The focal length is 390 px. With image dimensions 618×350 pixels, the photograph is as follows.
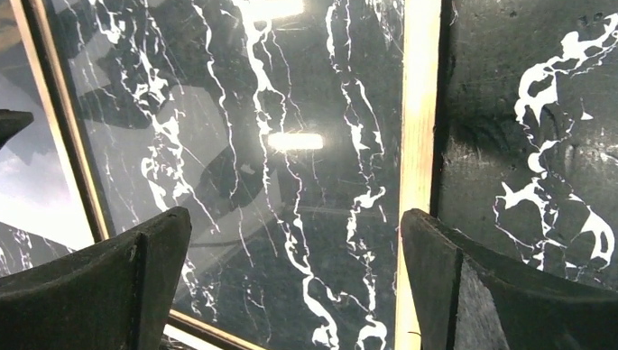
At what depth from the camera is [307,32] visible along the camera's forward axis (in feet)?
0.708

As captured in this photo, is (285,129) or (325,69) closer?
(325,69)

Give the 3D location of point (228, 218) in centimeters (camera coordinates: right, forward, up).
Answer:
(-6.2, 30.5, -3.4)

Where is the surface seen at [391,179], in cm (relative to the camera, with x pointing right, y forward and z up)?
(4.7, 22.3, -0.2)

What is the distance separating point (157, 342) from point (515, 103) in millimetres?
175

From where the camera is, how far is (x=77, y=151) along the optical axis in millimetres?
374

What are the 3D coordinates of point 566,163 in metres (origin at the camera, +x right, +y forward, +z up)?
(0.118, 0.176, 0.005)

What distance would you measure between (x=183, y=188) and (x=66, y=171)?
15.5cm

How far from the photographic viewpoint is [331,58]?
0.215m

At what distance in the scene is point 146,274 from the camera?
0.364 ft

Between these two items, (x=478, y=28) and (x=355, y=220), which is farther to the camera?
(x=355, y=220)

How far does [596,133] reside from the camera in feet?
0.545

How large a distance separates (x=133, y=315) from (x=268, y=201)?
6.93 inches

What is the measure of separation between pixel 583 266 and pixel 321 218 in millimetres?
145

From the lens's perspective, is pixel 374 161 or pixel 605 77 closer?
pixel 605 77

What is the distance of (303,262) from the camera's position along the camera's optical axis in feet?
0.924

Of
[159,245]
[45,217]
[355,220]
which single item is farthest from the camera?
[45,217]

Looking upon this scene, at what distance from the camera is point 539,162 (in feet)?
0.596

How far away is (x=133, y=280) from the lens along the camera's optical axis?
0.103m

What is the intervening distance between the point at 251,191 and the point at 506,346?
226mm

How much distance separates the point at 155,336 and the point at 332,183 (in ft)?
0.481

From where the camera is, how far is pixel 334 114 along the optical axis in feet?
0.742

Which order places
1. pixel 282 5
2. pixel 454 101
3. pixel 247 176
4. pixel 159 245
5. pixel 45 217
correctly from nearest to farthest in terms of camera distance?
pixel 159 245 → pixel 454 101 → pixel 282 5 → pixel 247 176 → pixel 45 217
